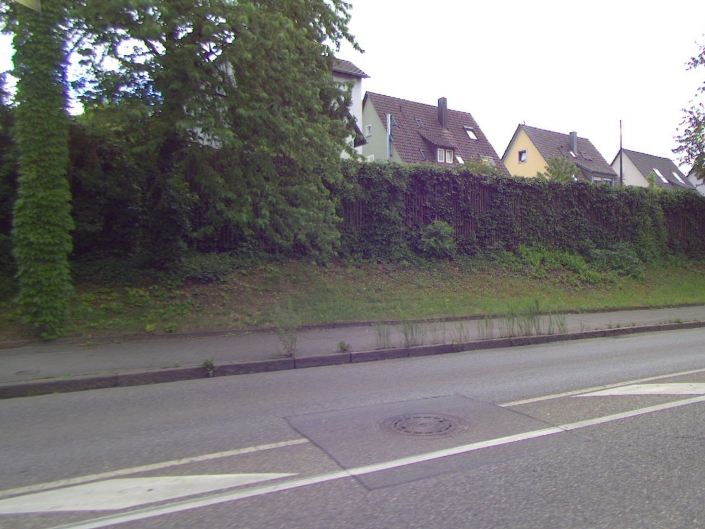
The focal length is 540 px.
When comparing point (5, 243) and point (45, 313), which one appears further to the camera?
point (5, 243)

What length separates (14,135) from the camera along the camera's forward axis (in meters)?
11.0

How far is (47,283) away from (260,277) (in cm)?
469

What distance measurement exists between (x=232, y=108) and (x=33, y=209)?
3.55 meters

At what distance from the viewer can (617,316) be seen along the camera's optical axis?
12443 mm

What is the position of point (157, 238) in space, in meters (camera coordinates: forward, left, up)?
(12.13, 4.11, 0.54)

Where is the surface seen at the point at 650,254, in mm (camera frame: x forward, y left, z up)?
(20964, -12298, 386)

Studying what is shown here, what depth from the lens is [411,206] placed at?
55.2 ft

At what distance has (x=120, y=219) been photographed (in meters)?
12.3

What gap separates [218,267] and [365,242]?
183 inches

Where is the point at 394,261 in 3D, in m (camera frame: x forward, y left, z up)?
(15.43, -1.24, 0.10)

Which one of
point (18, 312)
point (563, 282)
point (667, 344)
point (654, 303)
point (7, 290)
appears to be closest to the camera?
point (667, 344)

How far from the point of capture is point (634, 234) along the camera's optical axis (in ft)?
69.5

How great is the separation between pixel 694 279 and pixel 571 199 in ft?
19.3

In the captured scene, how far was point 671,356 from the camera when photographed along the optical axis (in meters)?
7.58

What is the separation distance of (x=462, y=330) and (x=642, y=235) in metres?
15.3

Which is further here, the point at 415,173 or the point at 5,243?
the point at 415,173

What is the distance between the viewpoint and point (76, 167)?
10.9m

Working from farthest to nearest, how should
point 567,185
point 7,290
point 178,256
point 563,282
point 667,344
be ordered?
point 567,185 > point 563,282 > point 178,256 > point 7,290 > point 667,344

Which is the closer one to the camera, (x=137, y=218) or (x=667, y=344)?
(x=667, y=344)

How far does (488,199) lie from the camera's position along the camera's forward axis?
1806cm

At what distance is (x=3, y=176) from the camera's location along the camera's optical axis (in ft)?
37.0

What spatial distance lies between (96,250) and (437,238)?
895 cm
